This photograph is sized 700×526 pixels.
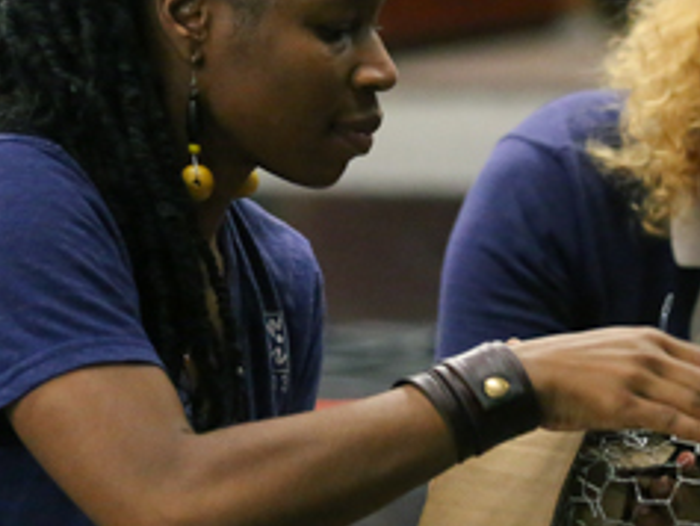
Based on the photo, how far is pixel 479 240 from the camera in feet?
15.1

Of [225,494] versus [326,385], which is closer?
[225,494]

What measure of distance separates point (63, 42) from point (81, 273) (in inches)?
13.5

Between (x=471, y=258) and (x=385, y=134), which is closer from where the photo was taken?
(x=471, y=258)

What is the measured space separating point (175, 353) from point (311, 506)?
475 millimetres

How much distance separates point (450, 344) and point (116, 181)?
120 centimetres

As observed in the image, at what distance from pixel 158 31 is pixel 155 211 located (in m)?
0.14

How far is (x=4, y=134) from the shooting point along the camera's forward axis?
10.9 ft

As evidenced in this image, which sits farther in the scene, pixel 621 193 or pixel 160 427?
pixel 621 193

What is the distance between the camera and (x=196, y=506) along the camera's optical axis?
301cm

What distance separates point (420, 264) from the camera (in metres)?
10.7

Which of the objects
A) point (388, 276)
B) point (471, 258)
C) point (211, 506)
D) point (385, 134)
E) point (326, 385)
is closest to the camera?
point (211, 506)

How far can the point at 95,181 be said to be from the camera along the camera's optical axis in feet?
11.2

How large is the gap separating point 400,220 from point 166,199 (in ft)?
27.6

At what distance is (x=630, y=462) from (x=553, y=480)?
75 millimetres

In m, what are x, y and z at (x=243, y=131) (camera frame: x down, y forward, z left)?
(-0.10, 3.39, 0.08)

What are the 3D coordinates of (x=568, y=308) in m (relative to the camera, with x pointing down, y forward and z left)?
(0.05, 4.61, -0.23)

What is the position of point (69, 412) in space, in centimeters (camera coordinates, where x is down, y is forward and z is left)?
(10, 302, 20)

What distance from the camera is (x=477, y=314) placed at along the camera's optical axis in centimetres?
456

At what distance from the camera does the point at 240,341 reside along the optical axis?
3651mm

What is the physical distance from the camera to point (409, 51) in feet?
66.6

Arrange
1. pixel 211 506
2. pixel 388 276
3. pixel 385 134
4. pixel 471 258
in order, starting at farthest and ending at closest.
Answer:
pixel 385 134 > pixel 388 276 > pixel 471 258 > pixel 211 506

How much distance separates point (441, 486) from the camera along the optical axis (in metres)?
3.46
